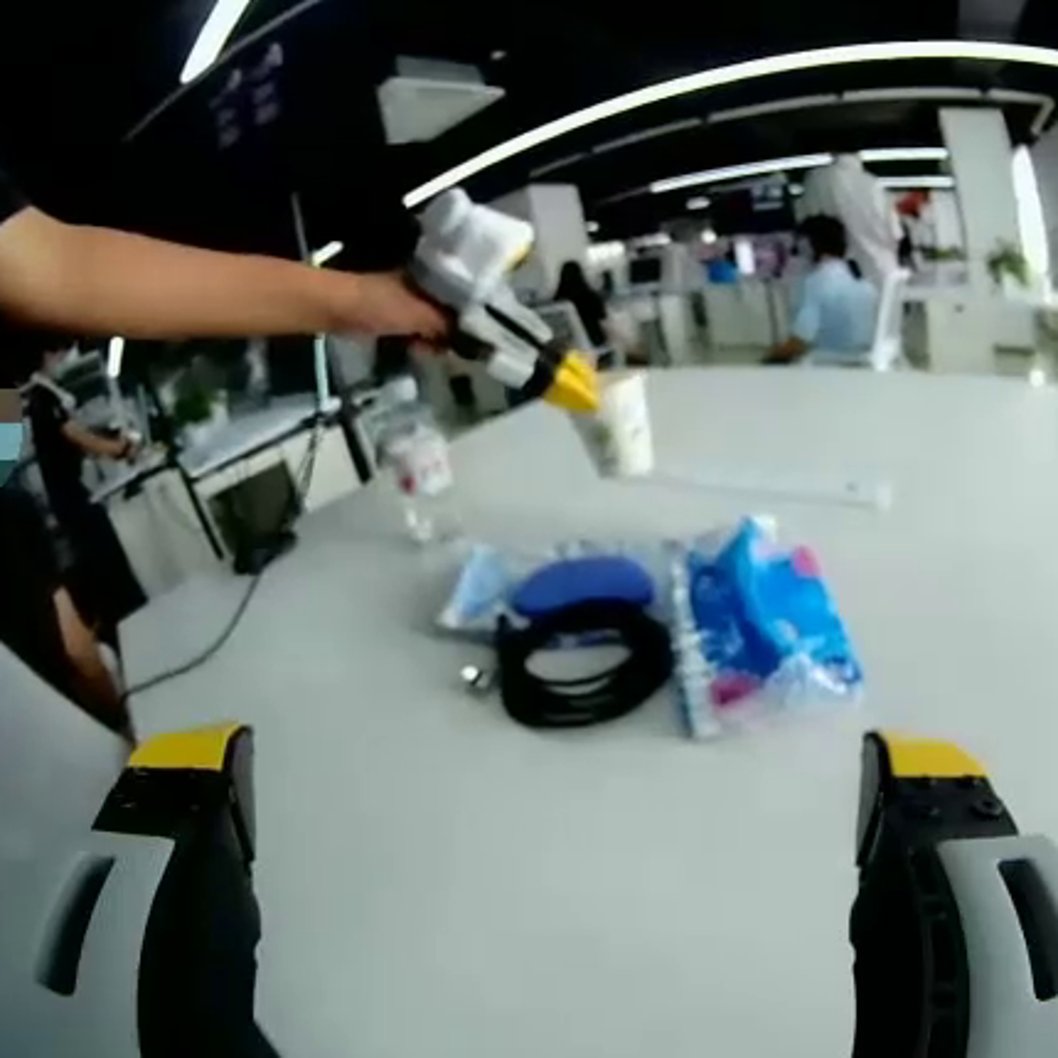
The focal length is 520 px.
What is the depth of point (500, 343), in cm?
36.7
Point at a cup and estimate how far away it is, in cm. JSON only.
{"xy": [618, 446], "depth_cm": 42.6}
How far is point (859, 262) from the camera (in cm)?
195.2
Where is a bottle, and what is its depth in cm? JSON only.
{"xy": [412, 446], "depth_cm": 49.9}
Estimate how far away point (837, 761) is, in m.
0.207
